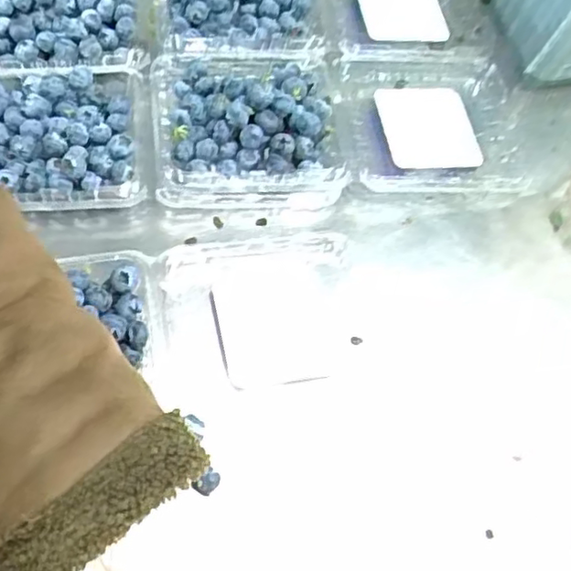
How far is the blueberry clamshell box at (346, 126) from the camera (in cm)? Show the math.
Opposite edges: (159, 131), (549, 133)
Physical size ≈ 27.0 cm
Size in pixels = √((549 - 159)² + (133 - 131)²) = 390 px
Focal length ≈ 650 px
Distance = focal length × physical size / size in pixels = 650 × 27.0 / 390 = 45.0 cm
